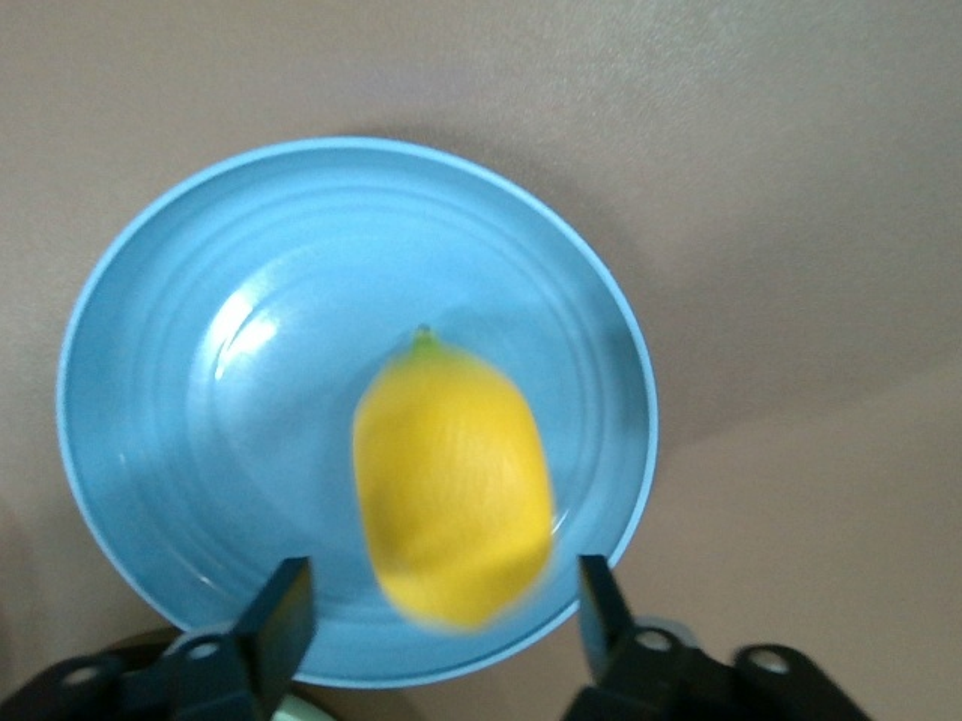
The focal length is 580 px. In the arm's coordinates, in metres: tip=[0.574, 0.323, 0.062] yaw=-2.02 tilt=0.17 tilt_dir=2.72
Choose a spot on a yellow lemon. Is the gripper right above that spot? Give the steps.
Yellow lemon: pixel (451, 503)
Spot straight below the gripper: (449, 538)
Error right in the picture ≈ 0.001 m
Error up in the picture ≈ 0.012 m
Picture right, in the arm's axes = (cos(yaw), sin(yaw)) = (cos(-2.02), sin(-2.02)) = (-0.434, -0.901)
Picture up, in the arm's axes = (-sin(yaw), cos(yaw)) = (0.901, -0.434)
Move = error right · picture right + error up · picture up = 0.001 · (-0.434, -0.901) + 0.012 · (0.901, -0.434) = (0.010, -0.006) m
Goal = tip + move = (0.574, 0.323) + (0.010, -0.006) = (0.584, 0.317) m
Length of the move = √(0.010² + (-0.006)²) = 0.012 m
Lined up (within 0.02 m)? 0.012 < 0.02, so yes
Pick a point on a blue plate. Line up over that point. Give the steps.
Blue plate: pixel (181, 376)
Spot straight below the gripper: (449, 538)
Error right in the picture ≈ -0.100 m
Error up in the picture ≈ 0.041 m
Picture right, in the arm's axes = (cos(yaw), sin(yaw)) = (cos(-2.02), sin(-2.02)) = (-0.434, -0.901)
Picture up, in the arm's axes = (-sin(yaw), cos(yaw)) = (0.901, -0.434)
Move = error right · picture right + error up · picture up = -0.100 · (-0.434, -0.901) + 0.041 · (0.901, -0.434) = (0.080, 0.072) m
Goal = tip + move = (0.574, 0.323) + (0.080, 0.072) = (0.654, 0.395) m
Length of the move = √(0.080² + 0.072²) = 0.108 m
Already lined up (within 0.02 m)? 0.108 ≥ 0.02, so no
